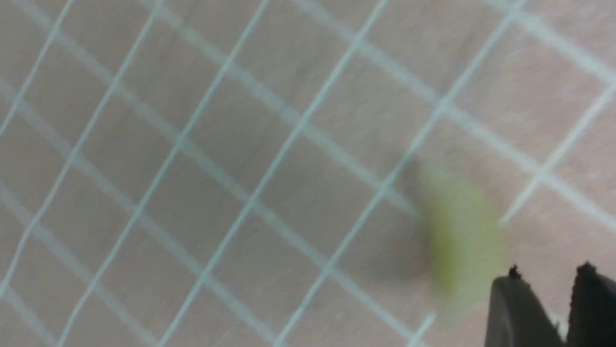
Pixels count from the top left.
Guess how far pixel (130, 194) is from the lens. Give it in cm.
29.7 cm

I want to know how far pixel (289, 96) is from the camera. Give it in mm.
266 mm

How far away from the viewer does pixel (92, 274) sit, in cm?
30.5 cm

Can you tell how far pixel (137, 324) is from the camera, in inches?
11.6 in

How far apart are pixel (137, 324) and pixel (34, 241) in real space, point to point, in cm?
7.8 cm

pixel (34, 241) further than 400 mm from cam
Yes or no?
no

